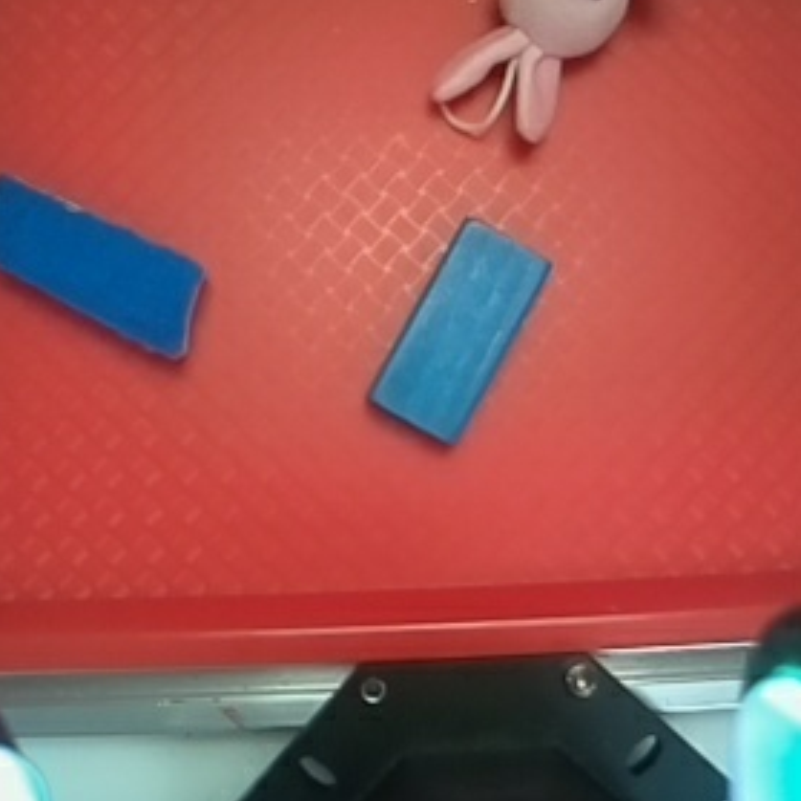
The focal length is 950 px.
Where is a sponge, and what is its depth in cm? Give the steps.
Position in the image: (93, 265)
Edge pixels: (69, 309), (111, 221)
Apparent span = √((111 - 69)² + (309 - 221)²) = 98 px
Real span ≈ 2.9 cm
Depth = focal length × real span / apparent span = 950 × 2.9 / 98 = 28.1 cm
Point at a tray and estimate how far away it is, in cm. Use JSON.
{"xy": [397, 604], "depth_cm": 27.5}
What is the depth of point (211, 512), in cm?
28.2
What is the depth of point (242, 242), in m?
0.287
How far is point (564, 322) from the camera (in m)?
0.287
